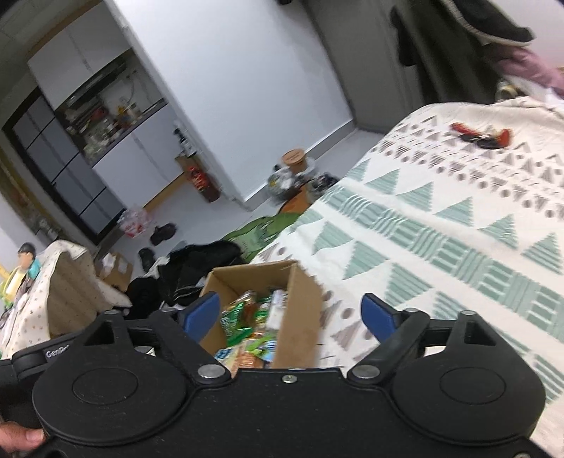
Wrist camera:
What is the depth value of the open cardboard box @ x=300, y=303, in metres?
I'd say 0.302 metres.
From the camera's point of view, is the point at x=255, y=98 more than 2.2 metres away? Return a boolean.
False
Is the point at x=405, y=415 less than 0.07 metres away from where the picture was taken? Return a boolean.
True
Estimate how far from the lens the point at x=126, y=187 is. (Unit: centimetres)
The point at x=126, y=187 sits about 207.1 centimetres away.
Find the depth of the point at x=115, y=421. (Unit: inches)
Depth: 1.3 inches.
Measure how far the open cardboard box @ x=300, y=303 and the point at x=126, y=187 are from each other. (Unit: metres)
They're about 2.382 metres apart.
